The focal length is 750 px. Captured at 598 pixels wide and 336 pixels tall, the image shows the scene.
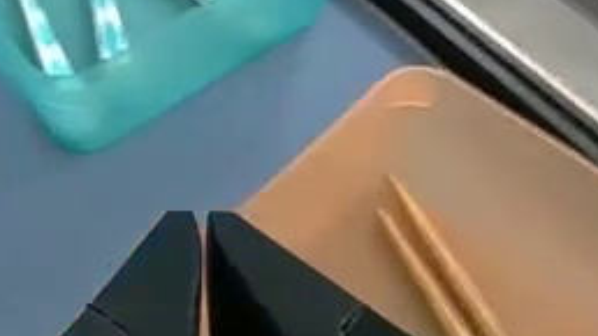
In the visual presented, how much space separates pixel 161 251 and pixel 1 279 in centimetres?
25.8

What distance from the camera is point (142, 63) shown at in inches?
13.10

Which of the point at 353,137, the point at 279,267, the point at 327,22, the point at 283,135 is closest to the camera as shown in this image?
the point at 279,267

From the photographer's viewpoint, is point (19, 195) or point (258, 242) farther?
point (19, 195)

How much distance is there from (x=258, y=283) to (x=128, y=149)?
292 millimetres

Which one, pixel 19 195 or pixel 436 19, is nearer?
pixel 19 195

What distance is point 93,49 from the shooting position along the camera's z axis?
0.40 metres

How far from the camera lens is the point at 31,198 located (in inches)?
13.50

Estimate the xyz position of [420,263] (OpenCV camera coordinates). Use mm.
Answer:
(50, 40, 343)

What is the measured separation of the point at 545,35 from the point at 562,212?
4.602 ft

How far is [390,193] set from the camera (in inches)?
14.16

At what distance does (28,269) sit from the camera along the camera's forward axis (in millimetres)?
322

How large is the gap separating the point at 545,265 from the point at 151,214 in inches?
6.61

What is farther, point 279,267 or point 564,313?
point 564,313

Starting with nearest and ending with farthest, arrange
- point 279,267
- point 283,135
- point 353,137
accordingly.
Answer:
point 279,267 → point 353,137 → point 283,135

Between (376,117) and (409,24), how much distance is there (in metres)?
0.11

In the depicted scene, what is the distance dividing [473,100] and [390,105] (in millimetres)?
32

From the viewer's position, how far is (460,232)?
351mm

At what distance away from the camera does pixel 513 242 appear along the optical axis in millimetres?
346

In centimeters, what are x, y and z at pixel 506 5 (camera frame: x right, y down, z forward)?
(42.2, -34.1, 168.3)

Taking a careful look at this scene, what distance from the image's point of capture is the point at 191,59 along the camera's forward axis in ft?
1.18

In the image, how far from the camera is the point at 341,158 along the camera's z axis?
0.33 meters

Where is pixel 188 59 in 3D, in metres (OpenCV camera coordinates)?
(-0.053, -0.052, 0.359)
